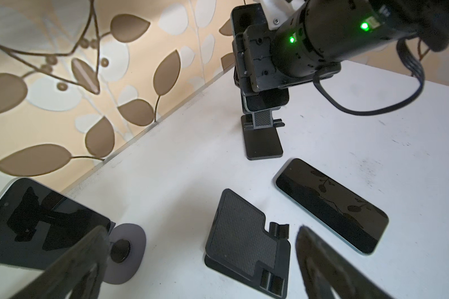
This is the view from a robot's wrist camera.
The hand-frame displacement from the fingertips to the empty stand at <249, 239> is 54 millimetres right, 111 millimetres down and 76 millimetres forward.
Relative to my fingers, the round-foot holder at <126, 250> is on my left.
Measured along the approach axis, the fingertips are short of the round-foot holder at <126, 250> by 135 millimetres.
